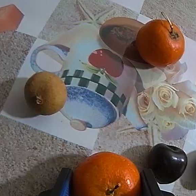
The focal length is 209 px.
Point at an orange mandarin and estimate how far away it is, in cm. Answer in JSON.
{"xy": [106, 186], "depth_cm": 10.0}
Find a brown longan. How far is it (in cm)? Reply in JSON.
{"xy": [45, 93], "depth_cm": 11.4}
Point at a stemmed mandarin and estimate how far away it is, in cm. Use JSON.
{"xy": [160, 42], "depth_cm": 13.1}
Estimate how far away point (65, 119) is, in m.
0.136
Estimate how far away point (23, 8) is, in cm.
14.3
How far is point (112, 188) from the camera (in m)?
0.100
